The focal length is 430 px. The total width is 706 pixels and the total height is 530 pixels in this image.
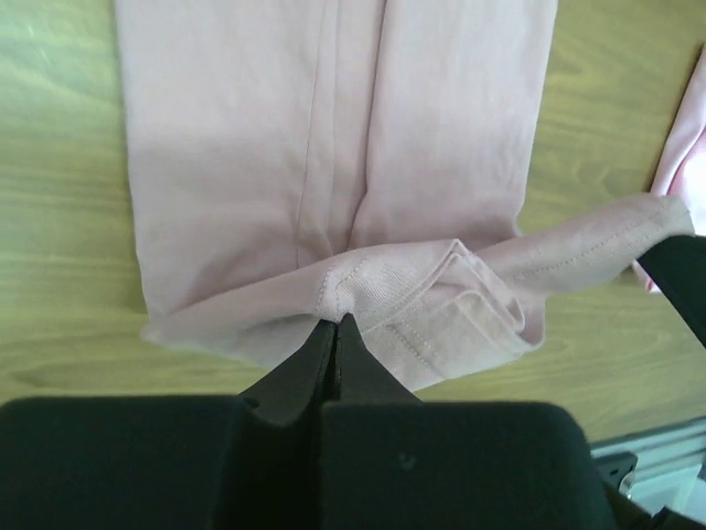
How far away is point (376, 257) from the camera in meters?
0.145

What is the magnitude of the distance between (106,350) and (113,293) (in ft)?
0.096

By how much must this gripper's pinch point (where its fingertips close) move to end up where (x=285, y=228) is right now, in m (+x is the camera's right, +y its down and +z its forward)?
(-0.031, -0.041, 0.080)

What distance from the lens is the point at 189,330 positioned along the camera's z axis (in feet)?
0.626

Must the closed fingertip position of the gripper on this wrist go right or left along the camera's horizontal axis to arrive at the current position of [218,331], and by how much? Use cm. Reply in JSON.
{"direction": "left", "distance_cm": 5.1}

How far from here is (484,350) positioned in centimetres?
17.2

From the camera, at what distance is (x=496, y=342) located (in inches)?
6.71

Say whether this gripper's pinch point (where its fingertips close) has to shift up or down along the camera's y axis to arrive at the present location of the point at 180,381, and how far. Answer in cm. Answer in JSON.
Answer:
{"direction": "down", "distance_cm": 4.0}

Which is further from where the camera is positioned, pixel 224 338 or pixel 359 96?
pixel 359 96

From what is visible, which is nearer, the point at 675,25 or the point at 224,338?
the point at 224,338

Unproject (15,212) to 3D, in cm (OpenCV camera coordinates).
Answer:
(-13.8, -2.4, 17.4)

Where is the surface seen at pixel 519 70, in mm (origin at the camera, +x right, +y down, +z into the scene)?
(103, -126, 270)

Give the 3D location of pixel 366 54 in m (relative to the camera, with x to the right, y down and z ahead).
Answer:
(0.006, -0.112, 0.223)

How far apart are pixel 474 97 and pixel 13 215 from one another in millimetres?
243

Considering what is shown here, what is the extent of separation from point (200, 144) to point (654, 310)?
452 millimetres

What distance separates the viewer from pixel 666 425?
0.524m

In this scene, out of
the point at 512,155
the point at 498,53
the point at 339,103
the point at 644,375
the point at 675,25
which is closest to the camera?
the point at 339,103

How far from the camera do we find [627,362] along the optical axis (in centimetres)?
43.5

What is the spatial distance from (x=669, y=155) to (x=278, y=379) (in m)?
0.402

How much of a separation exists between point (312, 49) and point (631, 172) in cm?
28.8

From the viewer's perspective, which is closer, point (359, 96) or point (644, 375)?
point (359, 96)

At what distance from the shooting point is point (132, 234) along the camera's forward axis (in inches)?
7.72

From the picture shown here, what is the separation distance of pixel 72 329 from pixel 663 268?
256 millimetres

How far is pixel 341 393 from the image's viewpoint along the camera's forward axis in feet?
0.269

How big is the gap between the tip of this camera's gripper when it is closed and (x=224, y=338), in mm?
64

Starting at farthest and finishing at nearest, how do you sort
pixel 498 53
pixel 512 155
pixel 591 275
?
pixel 512 155, pixel 498 53, pixel 591 275

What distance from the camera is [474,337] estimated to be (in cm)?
16.5
